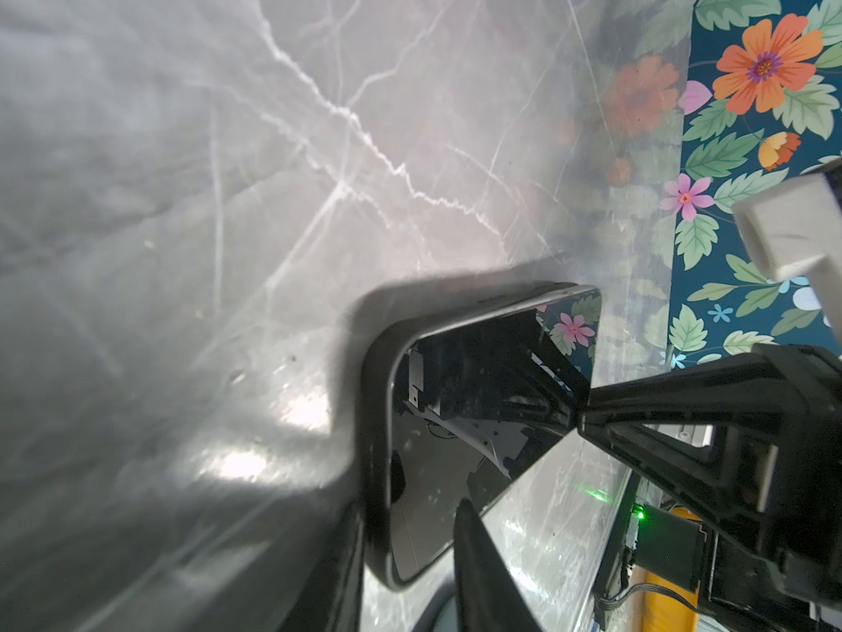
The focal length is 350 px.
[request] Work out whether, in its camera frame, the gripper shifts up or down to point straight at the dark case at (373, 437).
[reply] up
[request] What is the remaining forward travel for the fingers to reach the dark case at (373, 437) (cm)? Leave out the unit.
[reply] 0.8
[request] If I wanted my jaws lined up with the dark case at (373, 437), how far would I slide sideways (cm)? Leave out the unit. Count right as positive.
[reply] -0.9
